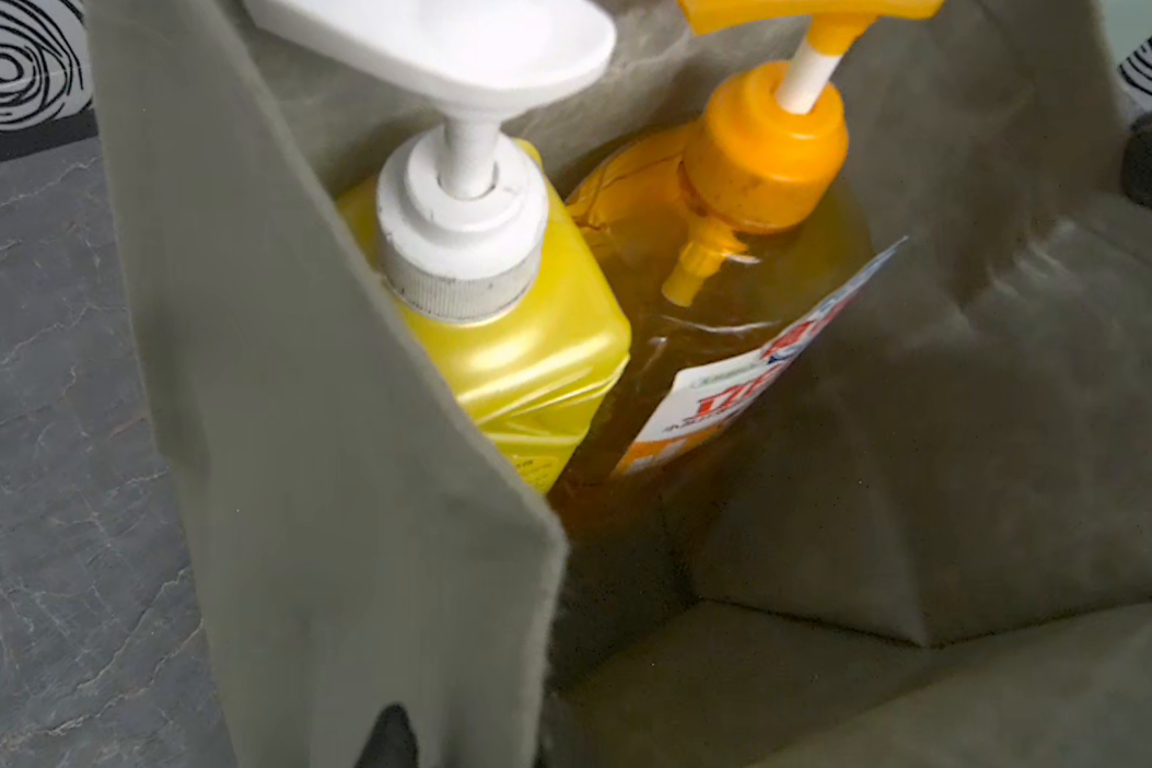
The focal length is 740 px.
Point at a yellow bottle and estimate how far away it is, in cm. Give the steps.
Location: (730, 240)
Edges: (606, 159), (860, 287)
Span in the image = √((860 − 606)² + (287 − 159)²) = 284 px
Physical span ≈ 7.5 cm
Depth = focal length × physical span / span in the image = 740 × 7.5 / 284 = 19.5 cm
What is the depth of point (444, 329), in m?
0.15
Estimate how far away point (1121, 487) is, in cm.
18.4
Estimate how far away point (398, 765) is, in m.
0.08
